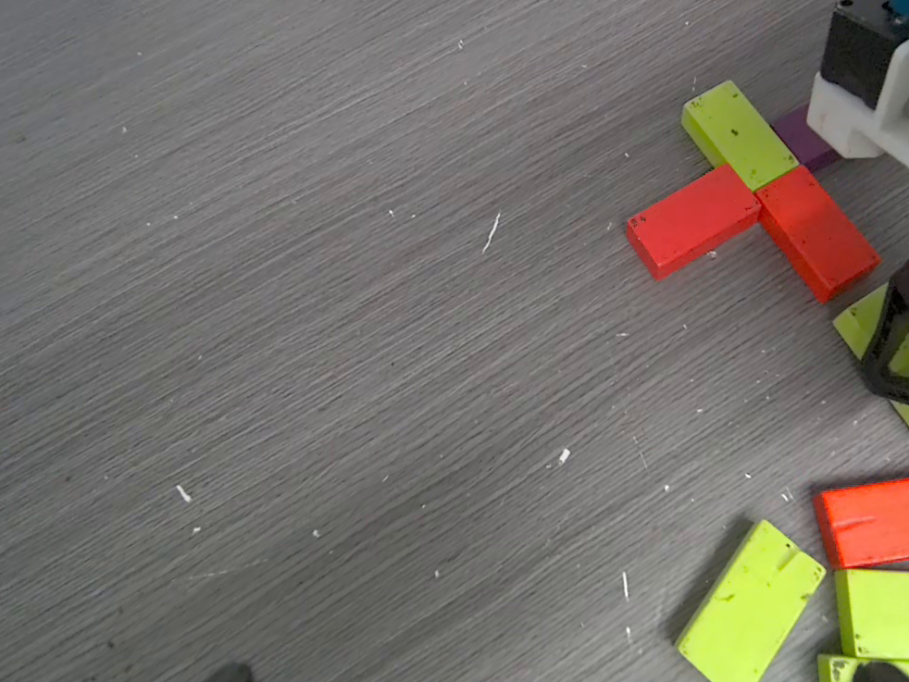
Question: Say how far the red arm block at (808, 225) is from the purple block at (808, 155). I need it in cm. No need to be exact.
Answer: That's roughly 4 centimetres.

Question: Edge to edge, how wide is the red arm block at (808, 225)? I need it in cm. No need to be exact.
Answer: 3 centimetres, roughly.

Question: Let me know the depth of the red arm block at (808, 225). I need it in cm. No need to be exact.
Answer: I'd estimate 29 centimetres.

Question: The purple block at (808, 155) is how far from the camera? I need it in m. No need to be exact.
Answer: It's 0.31 metres away.

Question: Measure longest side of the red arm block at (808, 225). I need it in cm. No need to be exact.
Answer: Approximately 6 centimetres.

